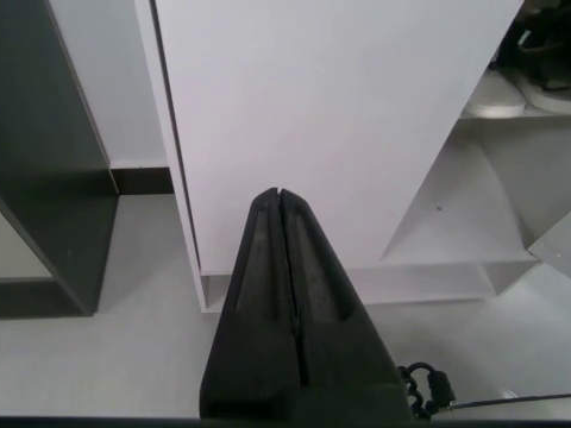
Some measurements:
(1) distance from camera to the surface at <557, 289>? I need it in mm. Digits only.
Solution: 764
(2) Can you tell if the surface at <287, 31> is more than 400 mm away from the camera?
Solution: no
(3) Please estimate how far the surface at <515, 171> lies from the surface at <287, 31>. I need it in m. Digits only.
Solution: 0.52
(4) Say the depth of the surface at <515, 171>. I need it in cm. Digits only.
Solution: 65
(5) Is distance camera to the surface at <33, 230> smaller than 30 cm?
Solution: no
